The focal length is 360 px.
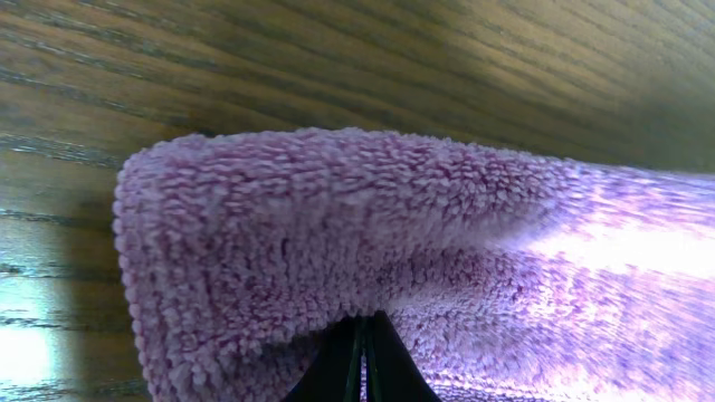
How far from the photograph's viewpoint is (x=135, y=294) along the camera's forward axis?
0.072m

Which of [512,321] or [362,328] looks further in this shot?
[512,321]

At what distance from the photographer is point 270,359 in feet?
0.279

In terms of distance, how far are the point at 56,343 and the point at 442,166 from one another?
3.56 inches

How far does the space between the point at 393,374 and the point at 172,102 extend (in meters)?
0.068

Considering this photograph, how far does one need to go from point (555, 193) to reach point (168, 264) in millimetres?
100

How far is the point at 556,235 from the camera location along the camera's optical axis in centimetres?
10.9

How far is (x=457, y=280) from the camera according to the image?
102 mm

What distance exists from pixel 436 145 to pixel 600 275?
0.263 feet

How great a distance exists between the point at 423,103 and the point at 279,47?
4.1cm

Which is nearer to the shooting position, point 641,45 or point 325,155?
point 325,155

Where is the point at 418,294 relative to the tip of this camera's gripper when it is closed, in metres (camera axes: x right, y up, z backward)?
(0.017, 0.009, -0.004)

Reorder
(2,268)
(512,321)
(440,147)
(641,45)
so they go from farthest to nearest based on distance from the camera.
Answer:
(641,45)
(512,321)
(440,147)
(2,268)

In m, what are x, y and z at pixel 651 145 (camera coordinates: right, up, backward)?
(0.125, 0.024, -0.154)

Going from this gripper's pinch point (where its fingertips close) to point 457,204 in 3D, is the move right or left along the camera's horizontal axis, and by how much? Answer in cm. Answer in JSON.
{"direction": "right", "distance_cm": 2.6}

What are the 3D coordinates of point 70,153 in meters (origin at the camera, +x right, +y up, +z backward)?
(-0.055, 0.009, -0.068)

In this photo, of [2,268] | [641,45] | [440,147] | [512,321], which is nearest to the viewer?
[2,268]

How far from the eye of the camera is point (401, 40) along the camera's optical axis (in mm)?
95

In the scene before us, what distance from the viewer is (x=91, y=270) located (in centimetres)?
7.2

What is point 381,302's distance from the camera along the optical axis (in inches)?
3.71

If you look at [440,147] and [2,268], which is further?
[440,147]

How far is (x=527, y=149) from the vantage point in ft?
0.398

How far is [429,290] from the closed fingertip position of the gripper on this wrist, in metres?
0.022

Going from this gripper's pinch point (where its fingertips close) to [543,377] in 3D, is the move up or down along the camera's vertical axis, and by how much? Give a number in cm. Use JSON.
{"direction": "down", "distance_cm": 2.7}

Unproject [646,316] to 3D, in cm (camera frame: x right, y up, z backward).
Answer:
(10.9, -4.4, -13.7)

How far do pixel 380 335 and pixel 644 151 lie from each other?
0.147m

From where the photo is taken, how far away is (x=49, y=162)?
6.7 cm
